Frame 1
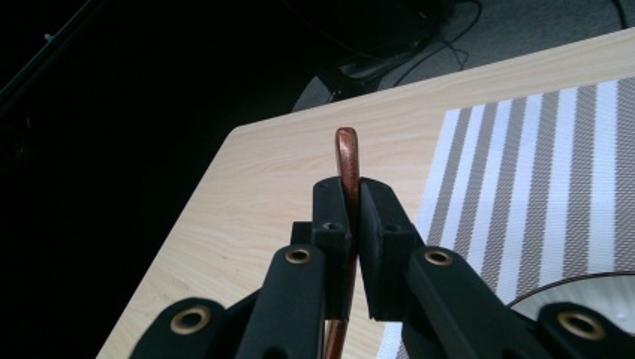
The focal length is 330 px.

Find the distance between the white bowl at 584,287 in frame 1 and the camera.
Roughly 16 cm from the viewpoint.
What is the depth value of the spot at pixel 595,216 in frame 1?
It's 20 cm away.
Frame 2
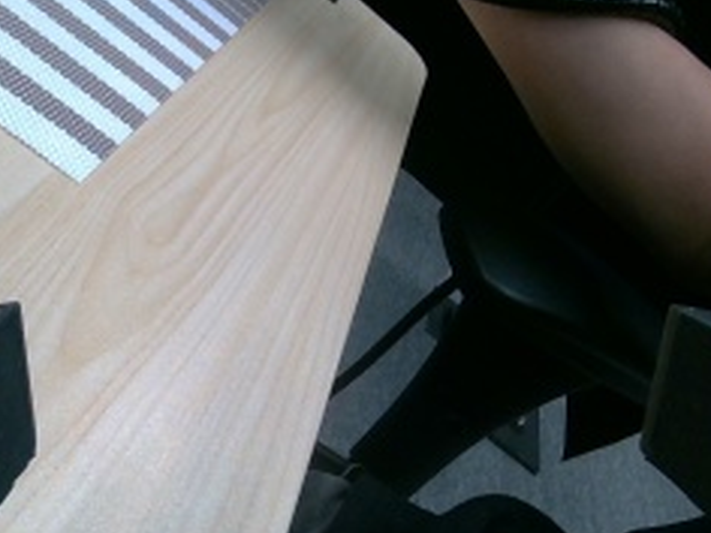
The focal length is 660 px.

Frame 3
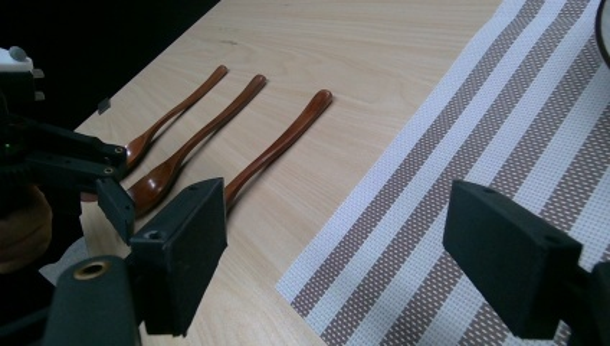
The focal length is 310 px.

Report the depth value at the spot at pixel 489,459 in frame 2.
Its depth is about 142 cm.
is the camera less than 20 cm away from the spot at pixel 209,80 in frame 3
Nope.
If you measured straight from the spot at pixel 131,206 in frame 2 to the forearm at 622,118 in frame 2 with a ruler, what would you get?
It comes to 25 cm.
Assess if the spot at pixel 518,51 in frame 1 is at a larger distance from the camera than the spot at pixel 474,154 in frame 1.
Yep.
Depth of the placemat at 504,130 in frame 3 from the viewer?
Close to 16 cm.
